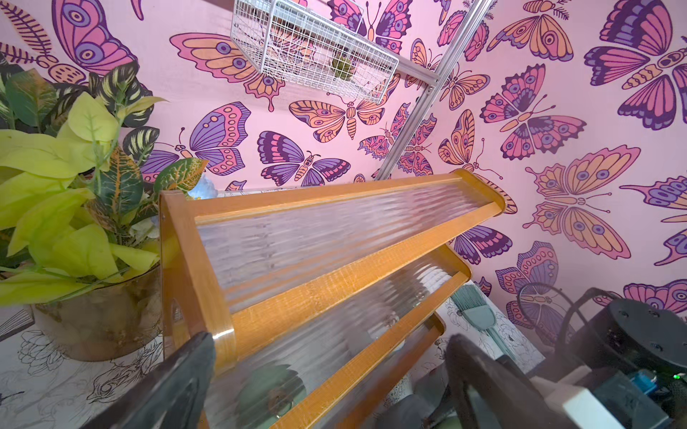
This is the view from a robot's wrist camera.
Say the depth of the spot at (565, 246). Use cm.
roughly 59.4 cm
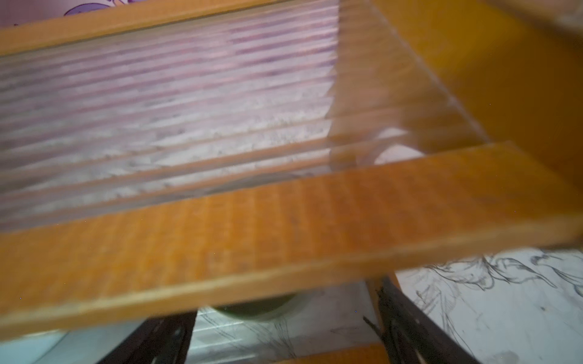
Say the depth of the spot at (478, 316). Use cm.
roughly 15.3 cm
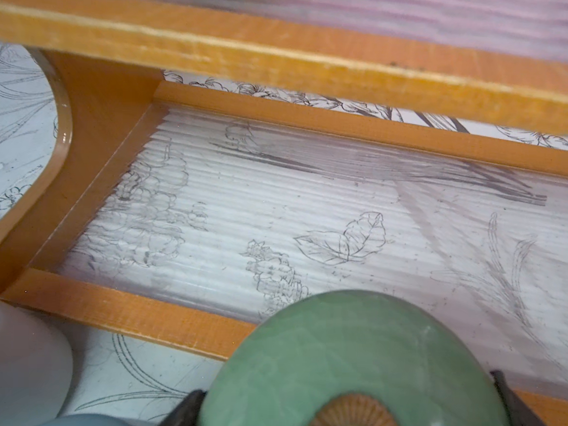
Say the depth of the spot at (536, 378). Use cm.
roughly 16.2 cm
